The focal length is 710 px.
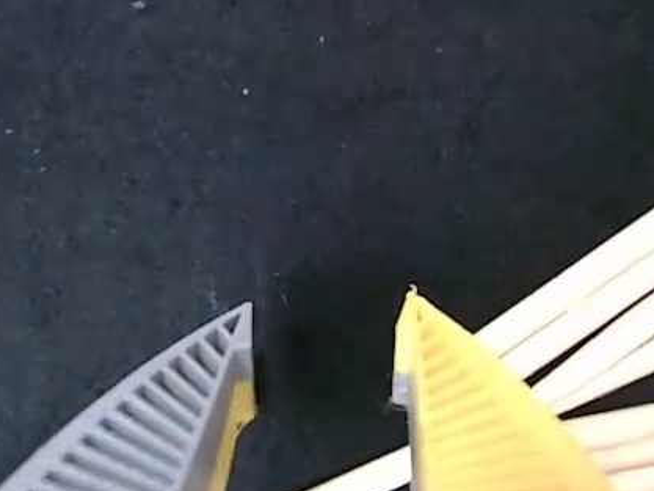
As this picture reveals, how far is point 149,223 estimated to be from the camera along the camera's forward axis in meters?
0.131

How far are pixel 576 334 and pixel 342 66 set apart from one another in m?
0.063

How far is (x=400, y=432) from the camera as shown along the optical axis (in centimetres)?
13.5

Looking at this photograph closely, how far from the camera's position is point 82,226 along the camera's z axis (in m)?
0.131

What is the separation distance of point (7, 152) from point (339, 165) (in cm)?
6.2

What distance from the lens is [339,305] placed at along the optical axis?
132mm

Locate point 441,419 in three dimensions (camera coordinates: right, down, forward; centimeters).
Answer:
(1.5, 2.3, 9.7)

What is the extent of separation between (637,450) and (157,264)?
0.304 ft

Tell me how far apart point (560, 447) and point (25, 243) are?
0.321 ft

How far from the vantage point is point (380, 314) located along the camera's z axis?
0.132 m

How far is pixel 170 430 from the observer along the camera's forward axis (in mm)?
95

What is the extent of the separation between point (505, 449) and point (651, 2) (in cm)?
8.2

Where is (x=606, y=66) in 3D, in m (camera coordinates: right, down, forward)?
(0.048, -0.031, 0.125)

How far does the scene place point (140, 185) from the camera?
0.130 m

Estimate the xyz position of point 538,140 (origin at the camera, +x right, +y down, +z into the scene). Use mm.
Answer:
(37, -19, 127)

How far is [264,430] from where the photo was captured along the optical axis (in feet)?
0.444

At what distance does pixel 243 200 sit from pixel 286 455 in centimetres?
4.9

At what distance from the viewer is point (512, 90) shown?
12.6 cm
